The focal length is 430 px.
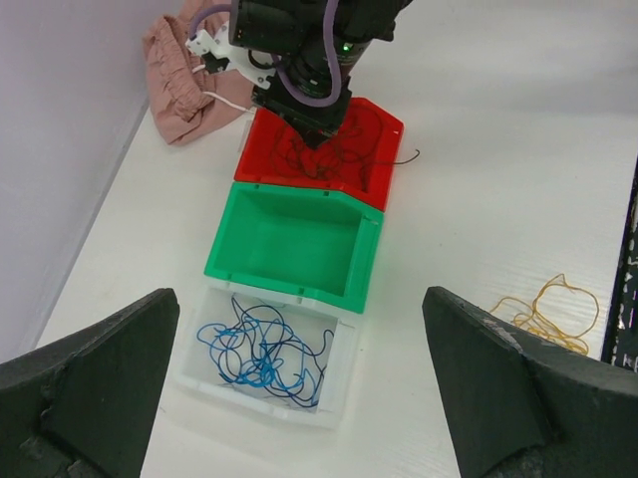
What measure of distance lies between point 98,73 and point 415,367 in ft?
2.08

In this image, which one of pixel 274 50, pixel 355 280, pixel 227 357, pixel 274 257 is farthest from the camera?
pixel 274 257

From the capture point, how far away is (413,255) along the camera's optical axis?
1.661ft

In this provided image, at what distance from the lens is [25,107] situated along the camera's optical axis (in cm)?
57.3

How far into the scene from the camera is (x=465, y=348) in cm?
11.1

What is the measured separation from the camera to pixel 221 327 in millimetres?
541

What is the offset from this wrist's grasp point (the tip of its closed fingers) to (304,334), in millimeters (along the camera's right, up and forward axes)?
(-10, -93, 357)

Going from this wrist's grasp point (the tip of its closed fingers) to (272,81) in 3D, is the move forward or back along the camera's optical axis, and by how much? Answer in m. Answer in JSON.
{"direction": "forward", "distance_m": 0.277}

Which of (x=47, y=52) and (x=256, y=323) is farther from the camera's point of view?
(x=47, y=52)

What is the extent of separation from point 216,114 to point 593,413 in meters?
0.65

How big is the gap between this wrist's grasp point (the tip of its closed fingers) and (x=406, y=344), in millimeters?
356

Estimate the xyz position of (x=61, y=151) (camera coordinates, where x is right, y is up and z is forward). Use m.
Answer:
(-0.388, 0.131, 0.632)

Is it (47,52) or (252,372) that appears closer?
(252,372)

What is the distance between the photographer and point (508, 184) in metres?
0.50

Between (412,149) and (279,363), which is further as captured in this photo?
(412,149)

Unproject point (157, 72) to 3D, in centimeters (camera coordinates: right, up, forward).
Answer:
(-24.6, 25.3, 64.3)

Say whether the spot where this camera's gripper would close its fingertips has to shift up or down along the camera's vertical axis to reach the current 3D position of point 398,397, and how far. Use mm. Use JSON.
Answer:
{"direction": "down", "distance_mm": 150}

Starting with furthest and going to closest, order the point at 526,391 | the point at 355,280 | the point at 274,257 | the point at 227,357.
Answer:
1. the point at 274,257
2. the point at 227,357
3. the point at 355,280
4. the point at 526,391

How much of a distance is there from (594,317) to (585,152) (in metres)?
0.18

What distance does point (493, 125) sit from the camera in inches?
20.82

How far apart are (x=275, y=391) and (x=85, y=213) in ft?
1.45

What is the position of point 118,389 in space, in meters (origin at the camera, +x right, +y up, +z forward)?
(-0.047, -0.036, 0.099)

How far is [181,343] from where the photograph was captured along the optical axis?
0.56 meters

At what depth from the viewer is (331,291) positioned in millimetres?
519

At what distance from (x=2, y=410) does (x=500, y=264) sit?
48.0 cm

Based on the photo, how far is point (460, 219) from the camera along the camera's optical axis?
1.652 ft

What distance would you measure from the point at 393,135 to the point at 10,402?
1.664ft
